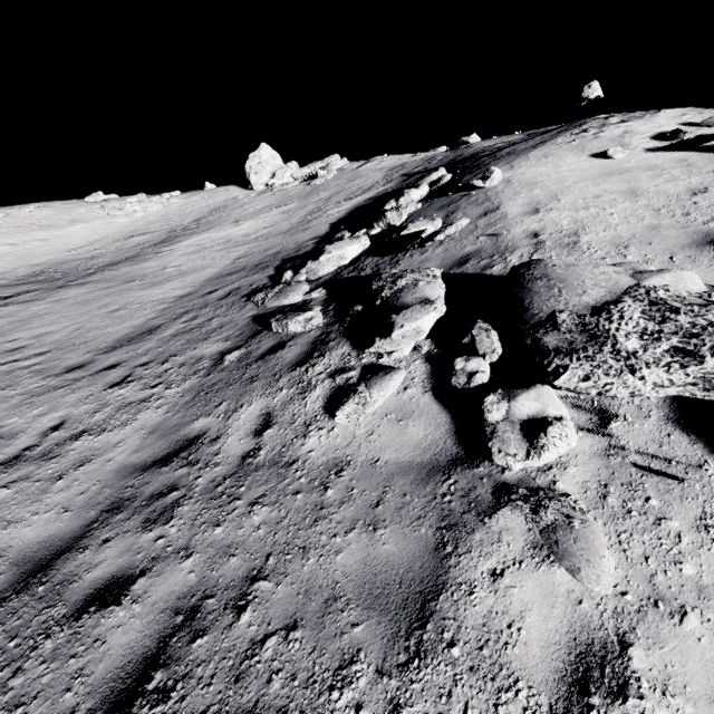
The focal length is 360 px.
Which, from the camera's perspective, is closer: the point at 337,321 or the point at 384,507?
the point at 384,507

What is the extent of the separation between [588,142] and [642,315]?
10.8 metres

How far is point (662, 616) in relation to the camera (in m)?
2.48

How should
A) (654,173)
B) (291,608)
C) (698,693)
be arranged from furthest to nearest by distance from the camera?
(654,173) > (291,608) > (698,693)

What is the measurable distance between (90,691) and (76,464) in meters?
3.56

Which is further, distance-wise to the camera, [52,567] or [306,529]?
[52,567]

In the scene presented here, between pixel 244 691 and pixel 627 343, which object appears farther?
pixel 627 343

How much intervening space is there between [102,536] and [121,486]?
0.80 metres

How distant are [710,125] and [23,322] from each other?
21424 millimetres

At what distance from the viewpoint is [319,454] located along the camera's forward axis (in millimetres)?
4453

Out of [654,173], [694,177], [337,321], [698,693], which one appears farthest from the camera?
[654,173]

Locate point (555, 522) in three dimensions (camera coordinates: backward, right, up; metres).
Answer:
(-3.07, 1.70, -1.42)

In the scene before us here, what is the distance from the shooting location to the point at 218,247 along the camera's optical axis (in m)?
17.2

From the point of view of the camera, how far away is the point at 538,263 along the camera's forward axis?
4949 millimetres

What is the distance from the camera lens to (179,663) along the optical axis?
2.79 m

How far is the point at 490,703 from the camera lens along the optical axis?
2.27m

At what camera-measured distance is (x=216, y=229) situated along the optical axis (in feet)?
67.2

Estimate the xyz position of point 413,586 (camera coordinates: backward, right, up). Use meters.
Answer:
(-2.90, 0.46, -1.86)

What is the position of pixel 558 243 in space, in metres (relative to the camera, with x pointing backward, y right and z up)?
(-6.46, 3.64, 2.05)

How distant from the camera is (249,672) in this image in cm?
263

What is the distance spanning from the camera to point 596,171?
940 cm

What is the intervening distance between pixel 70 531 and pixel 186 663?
2629 mm

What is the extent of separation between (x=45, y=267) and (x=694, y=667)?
90.8 ft
